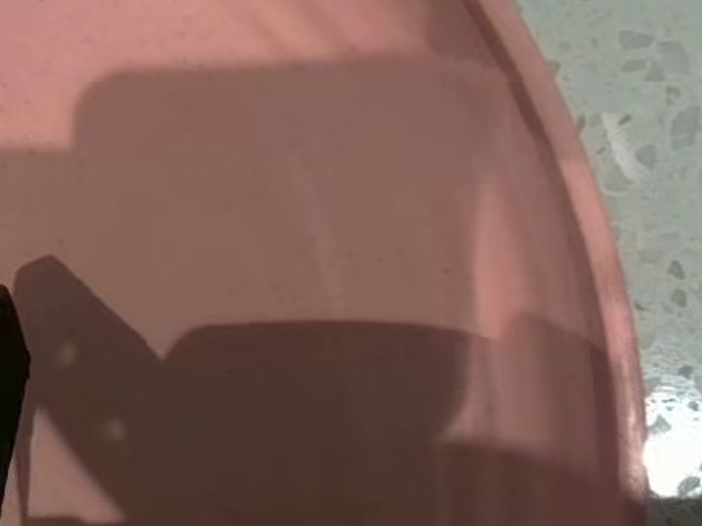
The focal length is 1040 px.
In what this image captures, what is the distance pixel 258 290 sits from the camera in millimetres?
133

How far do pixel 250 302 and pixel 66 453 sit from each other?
0.032 metres

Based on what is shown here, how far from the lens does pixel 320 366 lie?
5.18 inches

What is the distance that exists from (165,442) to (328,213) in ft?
0.119

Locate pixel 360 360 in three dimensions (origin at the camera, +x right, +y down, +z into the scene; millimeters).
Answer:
(1, 13, 131)

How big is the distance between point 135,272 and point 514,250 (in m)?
0.049

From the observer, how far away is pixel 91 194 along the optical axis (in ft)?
0.450

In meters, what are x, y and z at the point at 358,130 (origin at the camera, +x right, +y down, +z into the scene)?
(0.001, -0.016, 0.132)

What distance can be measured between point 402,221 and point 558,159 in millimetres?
21

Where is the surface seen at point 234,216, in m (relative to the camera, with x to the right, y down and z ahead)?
(-0.015, -0.006, 0.134)

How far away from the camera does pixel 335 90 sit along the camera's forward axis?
0.132 m

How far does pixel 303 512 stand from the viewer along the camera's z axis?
131 mm

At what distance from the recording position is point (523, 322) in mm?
124

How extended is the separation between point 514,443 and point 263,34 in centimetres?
6.0

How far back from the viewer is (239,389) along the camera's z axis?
0.133m

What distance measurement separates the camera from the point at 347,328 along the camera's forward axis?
131 mm

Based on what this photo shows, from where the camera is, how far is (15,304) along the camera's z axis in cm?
13.6

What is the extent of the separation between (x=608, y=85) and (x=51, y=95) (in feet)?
0.239
